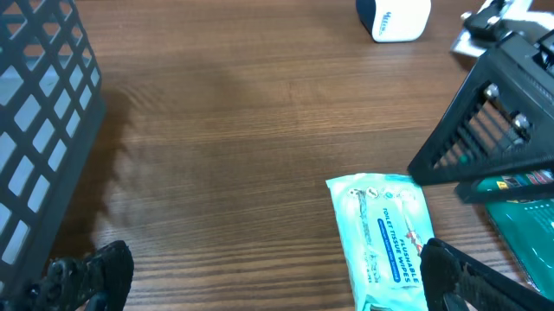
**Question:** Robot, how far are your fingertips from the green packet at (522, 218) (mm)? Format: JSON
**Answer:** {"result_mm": 255}

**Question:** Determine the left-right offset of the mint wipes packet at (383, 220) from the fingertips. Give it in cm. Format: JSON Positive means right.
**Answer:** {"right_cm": 8.3}

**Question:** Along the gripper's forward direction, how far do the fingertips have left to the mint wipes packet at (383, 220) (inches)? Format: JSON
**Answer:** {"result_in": 4.1}

